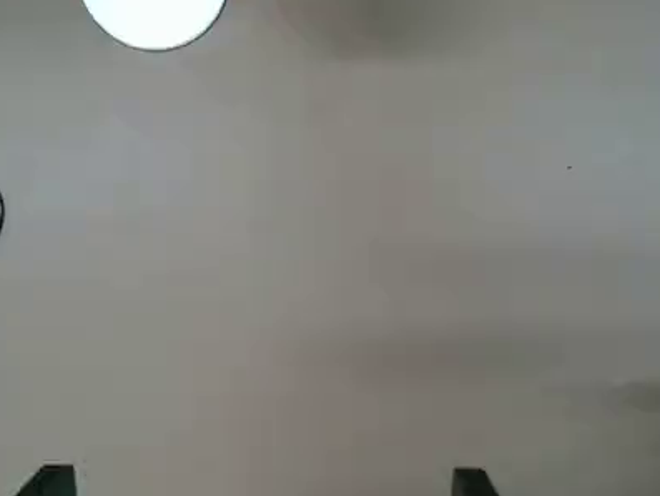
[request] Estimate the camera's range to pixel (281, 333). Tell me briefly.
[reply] Around 24.9 inches.
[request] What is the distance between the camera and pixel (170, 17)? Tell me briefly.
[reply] That's 23.4 inches.
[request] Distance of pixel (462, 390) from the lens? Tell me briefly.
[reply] About 25.6 inches.
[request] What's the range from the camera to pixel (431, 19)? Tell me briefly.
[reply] Somewhere near 24.5 inches.
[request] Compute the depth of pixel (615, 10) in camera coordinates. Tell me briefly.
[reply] Its depth is about 25.0 inches.
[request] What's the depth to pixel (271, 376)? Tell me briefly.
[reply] Roughly 25.0 inches.
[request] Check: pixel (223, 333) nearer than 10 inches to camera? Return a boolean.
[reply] False
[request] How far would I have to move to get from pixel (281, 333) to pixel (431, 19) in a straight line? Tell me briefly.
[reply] Somewhere around 13.1 inches.
